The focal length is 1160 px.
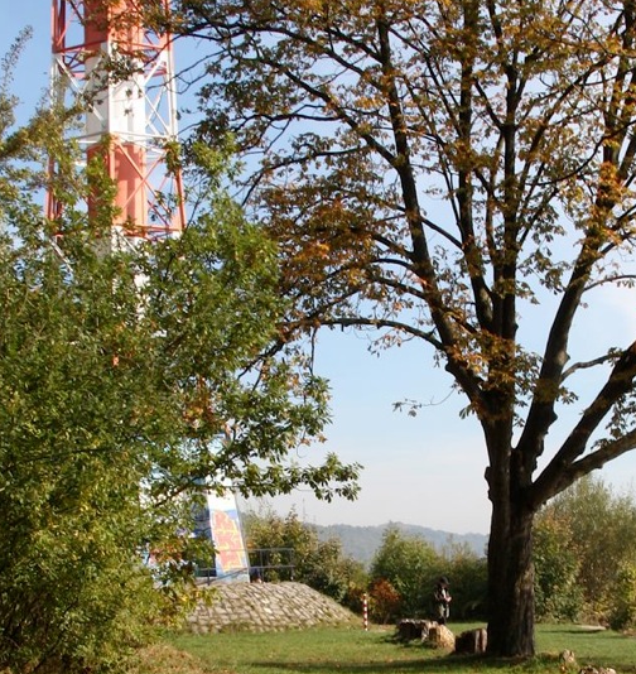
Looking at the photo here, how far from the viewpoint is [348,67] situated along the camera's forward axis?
15.8 m

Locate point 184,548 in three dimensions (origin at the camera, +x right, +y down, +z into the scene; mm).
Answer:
(-1200, 1914, 10955)

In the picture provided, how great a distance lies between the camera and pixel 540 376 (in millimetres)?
15256

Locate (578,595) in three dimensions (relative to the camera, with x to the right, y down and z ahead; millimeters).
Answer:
(6618, 6526, 29593)

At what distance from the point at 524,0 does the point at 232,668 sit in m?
8.82

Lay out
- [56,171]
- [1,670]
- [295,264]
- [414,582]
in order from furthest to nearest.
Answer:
[414,582], [56,171], [295,264], [1,670]

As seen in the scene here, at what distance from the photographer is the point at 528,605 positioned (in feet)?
52.2

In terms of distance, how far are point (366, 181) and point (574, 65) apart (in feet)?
10.8

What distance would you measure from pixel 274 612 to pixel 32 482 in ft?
55.1

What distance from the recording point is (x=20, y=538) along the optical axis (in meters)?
9.57

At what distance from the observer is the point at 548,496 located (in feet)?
52.0

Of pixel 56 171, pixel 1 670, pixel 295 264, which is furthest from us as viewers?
pixel 56 171

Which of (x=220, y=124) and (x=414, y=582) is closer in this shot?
(x=220, y=124)

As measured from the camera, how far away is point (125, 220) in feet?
43.0

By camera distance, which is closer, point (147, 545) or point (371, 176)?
point (147, 545)

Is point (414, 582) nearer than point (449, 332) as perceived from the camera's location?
No

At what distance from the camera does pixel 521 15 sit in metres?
13.8

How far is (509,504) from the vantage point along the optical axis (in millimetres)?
15882

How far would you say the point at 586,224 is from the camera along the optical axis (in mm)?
13143

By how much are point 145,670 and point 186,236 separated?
4.39 metres

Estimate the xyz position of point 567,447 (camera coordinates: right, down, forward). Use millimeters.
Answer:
(3309, 1465, 15346)

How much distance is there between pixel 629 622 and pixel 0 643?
1773 cm

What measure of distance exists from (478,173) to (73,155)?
4.92 meters
